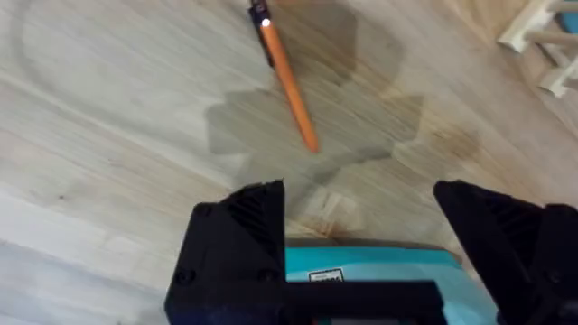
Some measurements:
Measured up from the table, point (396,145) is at 0 centimetres.
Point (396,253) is 2 centimetres above the table.
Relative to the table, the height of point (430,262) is 3 centimetres.
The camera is 26 centimetres above the table.
